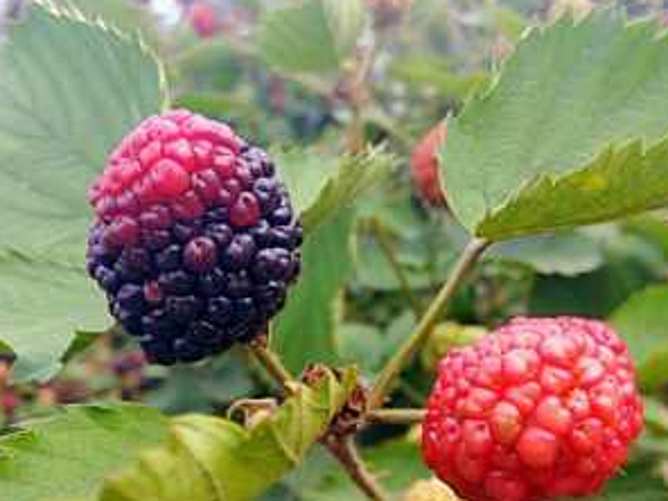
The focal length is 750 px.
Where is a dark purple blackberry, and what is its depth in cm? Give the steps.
Location: (192, 238)
Opposite edges: (177, 111), (206, 357)
Span in the image = sqrt((206 - 177)^2 + (357 - 111)^2) = 248 px
True span: about 2.4 cm
Depth = focal length * true span / span in the image = 750 * 2.4 / 248 = 7.3 cm
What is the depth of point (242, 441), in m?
0.056
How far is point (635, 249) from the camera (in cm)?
13.9
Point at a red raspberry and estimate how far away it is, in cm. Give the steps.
Location: (531, 414)
Opposite edges: (432, 468), (630, 359)
Span in the image = sqrt((630 - 432)^2 + (468 - 359)^2) = 226 px
True span: about 2.1 cm
Depth = focal length * true span / span in the image = 750 * 2.1 / 226 = 7.0 cm
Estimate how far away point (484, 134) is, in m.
0.087
